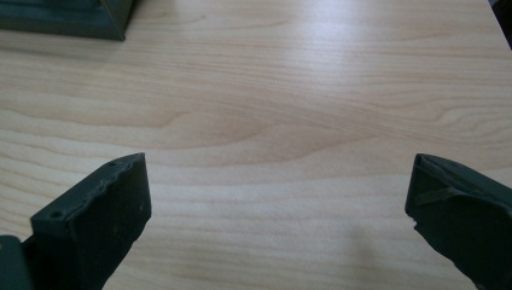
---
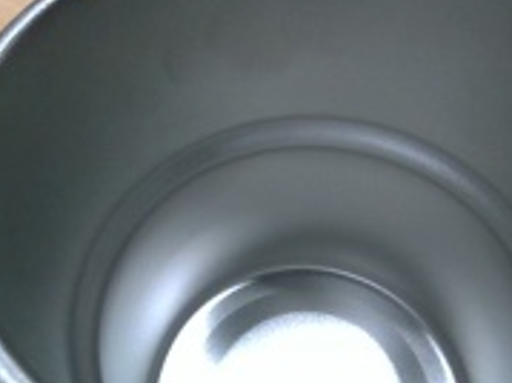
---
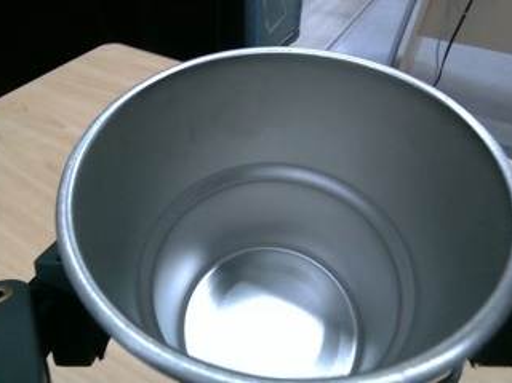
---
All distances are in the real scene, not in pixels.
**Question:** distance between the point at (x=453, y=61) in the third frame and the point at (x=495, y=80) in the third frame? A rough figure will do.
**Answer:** 0.23 meters

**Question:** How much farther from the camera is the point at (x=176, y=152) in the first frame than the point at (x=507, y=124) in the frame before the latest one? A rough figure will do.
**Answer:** 0.07 meters

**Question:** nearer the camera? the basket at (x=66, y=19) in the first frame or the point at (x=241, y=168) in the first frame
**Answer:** the point at (x=241, y=168) in the first frame

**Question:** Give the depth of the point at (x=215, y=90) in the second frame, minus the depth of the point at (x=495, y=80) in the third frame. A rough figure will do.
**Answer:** -1.66 meters

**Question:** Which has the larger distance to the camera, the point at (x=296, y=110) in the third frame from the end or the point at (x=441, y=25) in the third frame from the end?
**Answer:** the point at (x=441, y=25) in the third frame from the end

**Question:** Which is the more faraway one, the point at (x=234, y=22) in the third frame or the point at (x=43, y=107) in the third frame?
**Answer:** the point at (x=234, y=22) in the third frame

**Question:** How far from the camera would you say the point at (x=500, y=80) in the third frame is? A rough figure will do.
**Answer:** 1.74 meters

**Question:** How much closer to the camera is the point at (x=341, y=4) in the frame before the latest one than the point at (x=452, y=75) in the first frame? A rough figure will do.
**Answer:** 0.09 meters

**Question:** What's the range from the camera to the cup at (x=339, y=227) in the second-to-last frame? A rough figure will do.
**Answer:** 0.10 meters

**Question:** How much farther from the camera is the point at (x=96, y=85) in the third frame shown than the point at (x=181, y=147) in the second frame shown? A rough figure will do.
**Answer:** 0.38 meters

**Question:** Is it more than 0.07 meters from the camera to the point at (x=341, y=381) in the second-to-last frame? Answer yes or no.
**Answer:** yes

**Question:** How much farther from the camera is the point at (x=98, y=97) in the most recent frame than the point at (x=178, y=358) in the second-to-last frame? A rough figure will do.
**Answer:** 0.34 meters

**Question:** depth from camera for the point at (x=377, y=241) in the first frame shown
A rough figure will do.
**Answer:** 0.12 meters

